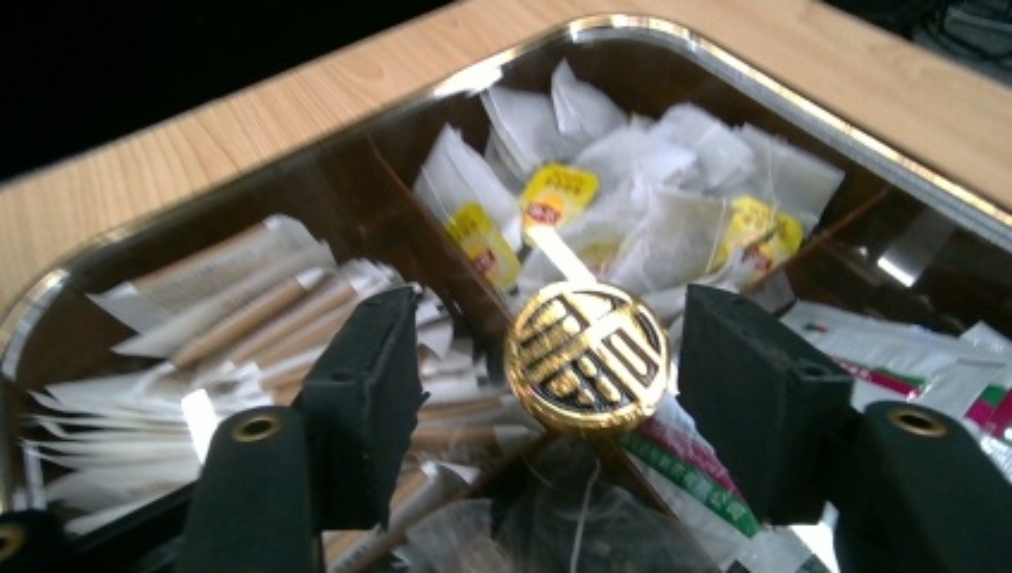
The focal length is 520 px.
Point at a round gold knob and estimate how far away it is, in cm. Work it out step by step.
Position in the image: (585, 354)
Edges: (587, 285), (587, 433)
Span in pixels = 433 - 285 = 148 px
Physical span ≈ 3.1 cm
Distance = focal length · physical span / span in pixels = 520 · 3.1 / 148 = 10.9 cm
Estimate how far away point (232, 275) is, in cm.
16.6
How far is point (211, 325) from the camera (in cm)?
16.2
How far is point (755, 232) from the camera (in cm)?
15.9
